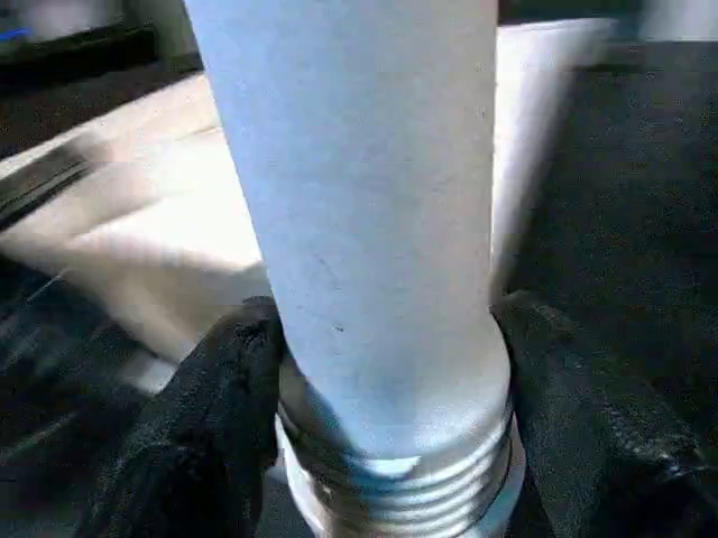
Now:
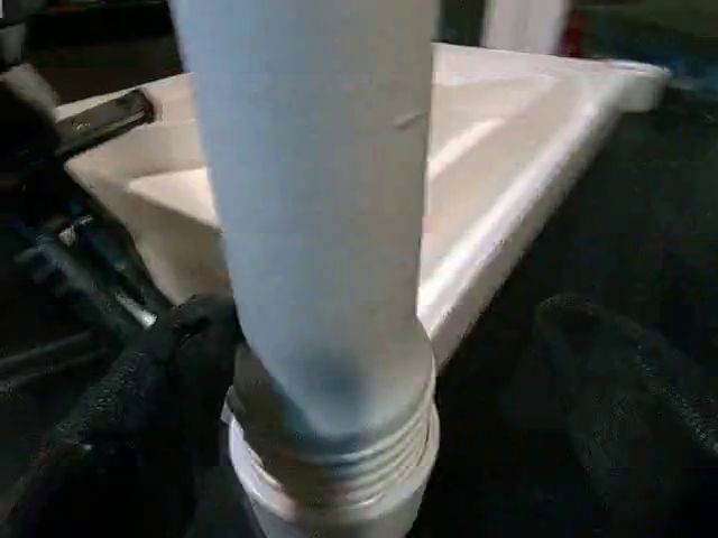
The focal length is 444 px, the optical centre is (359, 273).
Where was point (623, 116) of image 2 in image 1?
[577, 72]
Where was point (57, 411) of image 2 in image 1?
[58, 503]
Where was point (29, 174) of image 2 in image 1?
out of view
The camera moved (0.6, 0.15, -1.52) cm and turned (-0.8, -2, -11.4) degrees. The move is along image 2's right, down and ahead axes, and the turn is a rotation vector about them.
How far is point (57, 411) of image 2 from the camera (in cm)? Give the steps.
Same point in image 1: (58, 503)
Lens distortion: small
With the camera's turn undone = (58, 503) rotated by (0.8, 2, 11.4) degrees = (44, 429)
Disparity in y = 429 − 411 = 18 px
Pixels from centre = 429 − 273 = 156 px
Depth = (focal length × move down − pixels from centre × move ahead) ÷ disparity = (444 × 0.15 − 156 × (-1.52)) ÷ 18 = (66.6 − (-237.12)) ÷ 18 = 303.72 ÷ 18 = 16.9 cm
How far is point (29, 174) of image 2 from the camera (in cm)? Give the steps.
Same point in image 1: out of view, so can't triangulate
Estimated depth ≈ 17.7 cm
